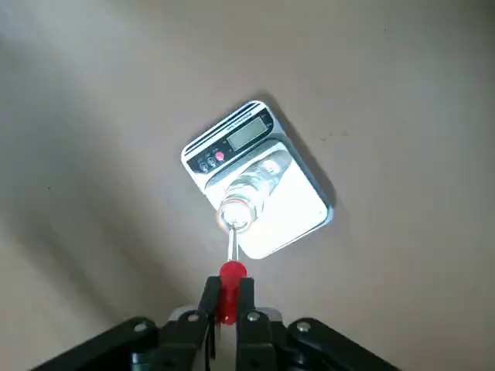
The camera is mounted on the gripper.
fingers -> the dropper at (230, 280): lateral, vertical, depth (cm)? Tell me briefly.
Head 0.0 cm to the left, 0.8 cm up and 0.3 cm back.
